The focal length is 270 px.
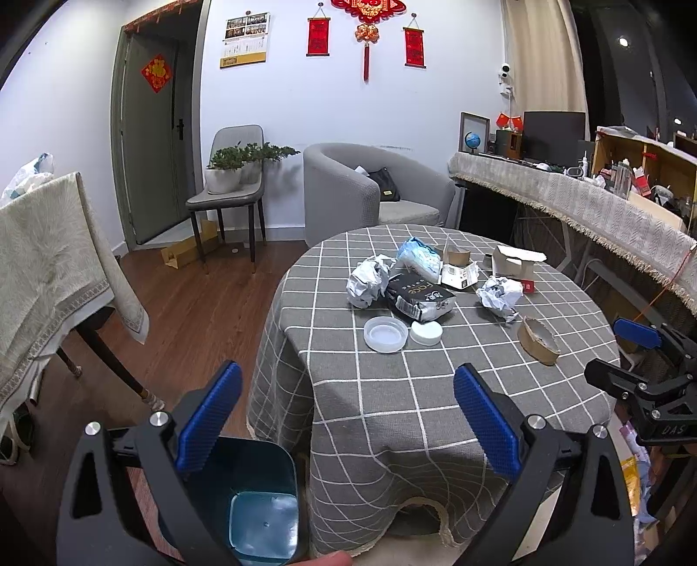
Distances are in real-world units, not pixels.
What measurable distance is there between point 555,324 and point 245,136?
68.93 inches

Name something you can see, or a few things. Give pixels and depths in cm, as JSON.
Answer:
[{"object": "teal bin", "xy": [262, 501], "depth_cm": 46.3}, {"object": "blue-white wrapper", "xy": [418, 257], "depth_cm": 33.0}]

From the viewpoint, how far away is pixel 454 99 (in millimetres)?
1389

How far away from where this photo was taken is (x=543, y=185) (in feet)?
2.798

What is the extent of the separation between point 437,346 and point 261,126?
173.8 cm

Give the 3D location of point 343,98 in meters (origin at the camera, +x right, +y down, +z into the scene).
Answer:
(-0.017, -1.201, 1.384)

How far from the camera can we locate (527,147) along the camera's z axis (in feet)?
4.377

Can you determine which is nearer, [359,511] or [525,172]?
[359,511]

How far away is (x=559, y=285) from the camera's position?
349mm

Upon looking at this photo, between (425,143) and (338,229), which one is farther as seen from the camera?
(425,143)

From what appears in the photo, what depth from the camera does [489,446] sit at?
7.2 centimetres

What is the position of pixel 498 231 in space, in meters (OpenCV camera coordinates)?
(1.070, -0.401, 1.633)

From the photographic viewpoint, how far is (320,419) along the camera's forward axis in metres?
0.201

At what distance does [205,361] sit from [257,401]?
21.86 inches

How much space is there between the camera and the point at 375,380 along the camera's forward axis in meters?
0.201

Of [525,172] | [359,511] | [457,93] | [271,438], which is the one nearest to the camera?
[359,511]

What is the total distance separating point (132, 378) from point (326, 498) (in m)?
0.697

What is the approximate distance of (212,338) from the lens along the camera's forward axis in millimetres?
963
